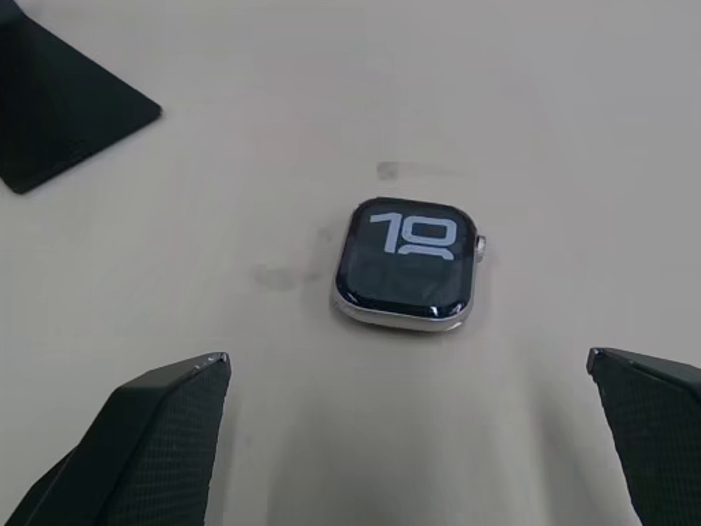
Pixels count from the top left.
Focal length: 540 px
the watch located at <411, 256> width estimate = 3.3 cm
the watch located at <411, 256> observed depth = 13.2 cm
